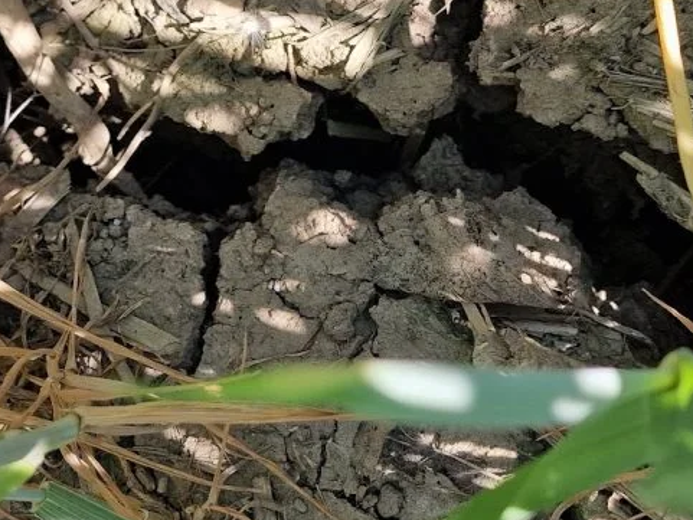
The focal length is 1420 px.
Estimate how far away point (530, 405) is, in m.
0.27
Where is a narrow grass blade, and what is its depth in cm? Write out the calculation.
Location: (432, 392)
Endpoints: (147, 392), (666, 380)
Apparent size = √((666 − 147)² + (392 − 380)²) = 519 px
True size ≈ 10.0 cm
Depth = focal length × true size ÷ apparent size = 1420 × 10.0 ÷ 519 = 27.4 cm
